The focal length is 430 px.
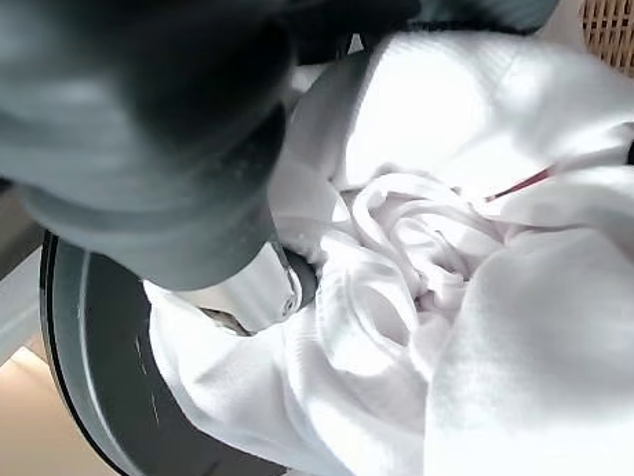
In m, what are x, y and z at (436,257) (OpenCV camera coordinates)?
(0.029, 0.005, 0.106)

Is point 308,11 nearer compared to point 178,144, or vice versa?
point 178,144

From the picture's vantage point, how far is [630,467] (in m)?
0.08

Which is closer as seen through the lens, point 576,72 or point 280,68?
point 280,68

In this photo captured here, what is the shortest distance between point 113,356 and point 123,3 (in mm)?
199

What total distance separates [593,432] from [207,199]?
82 millimetres

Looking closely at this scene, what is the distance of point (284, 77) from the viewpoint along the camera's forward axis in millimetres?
68

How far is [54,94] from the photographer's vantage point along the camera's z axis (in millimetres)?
48

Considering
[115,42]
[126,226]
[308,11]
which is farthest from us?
[308,11]

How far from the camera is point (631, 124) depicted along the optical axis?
9.5cm

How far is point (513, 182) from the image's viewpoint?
0.10m

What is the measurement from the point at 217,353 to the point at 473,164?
8.1 cm

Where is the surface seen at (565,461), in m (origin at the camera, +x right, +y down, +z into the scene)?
(0.047, 0.042, 0.077)

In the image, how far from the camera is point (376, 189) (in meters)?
0.10

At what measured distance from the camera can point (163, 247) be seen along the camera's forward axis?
76mm

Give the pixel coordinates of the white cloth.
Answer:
(495, 333)

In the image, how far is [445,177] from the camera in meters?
0.10
